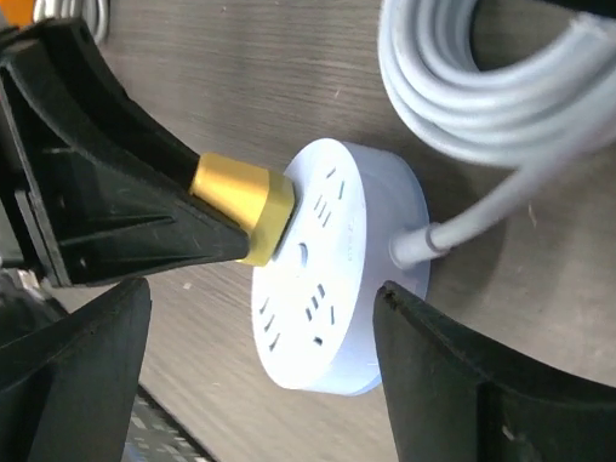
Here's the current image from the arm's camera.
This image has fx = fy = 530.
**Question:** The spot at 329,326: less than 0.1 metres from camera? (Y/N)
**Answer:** N

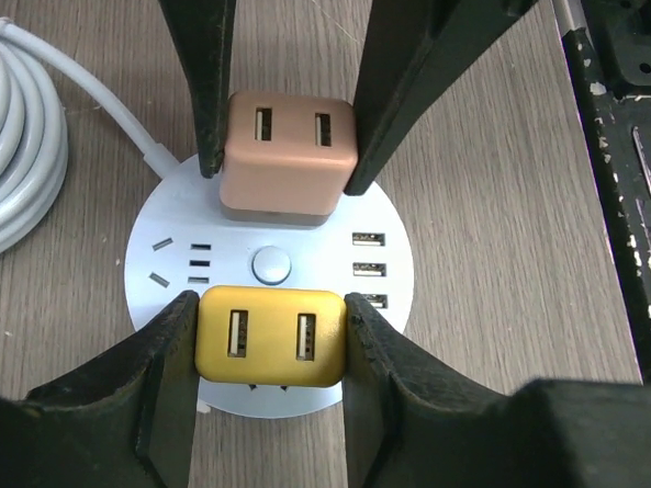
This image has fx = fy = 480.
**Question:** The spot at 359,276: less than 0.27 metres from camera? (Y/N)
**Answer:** Y

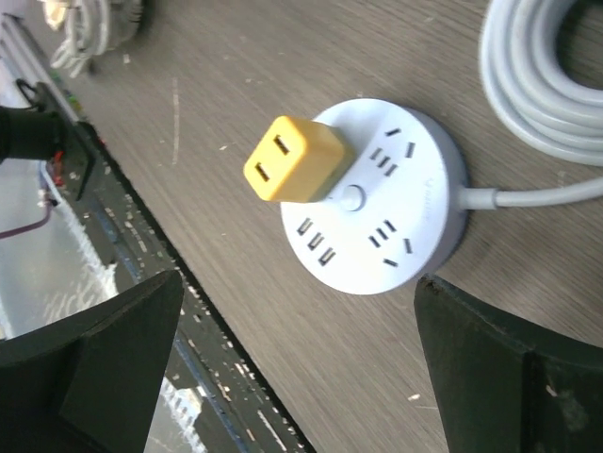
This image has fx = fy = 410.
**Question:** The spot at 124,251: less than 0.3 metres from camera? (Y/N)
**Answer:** N

